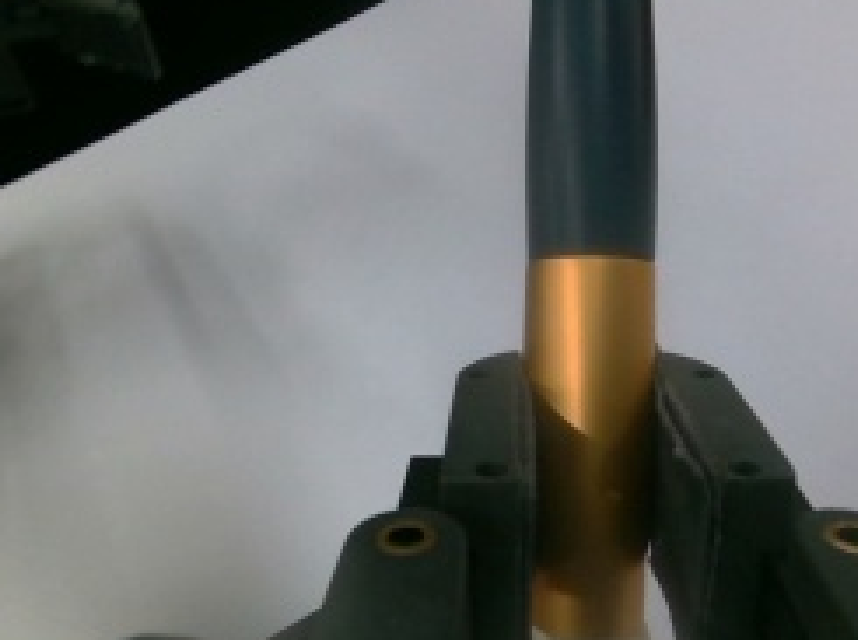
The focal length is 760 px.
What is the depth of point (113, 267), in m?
0.364
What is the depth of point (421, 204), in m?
0.332
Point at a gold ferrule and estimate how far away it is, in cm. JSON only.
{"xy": [586, 326], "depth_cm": 8.3}
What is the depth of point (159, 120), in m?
0.455
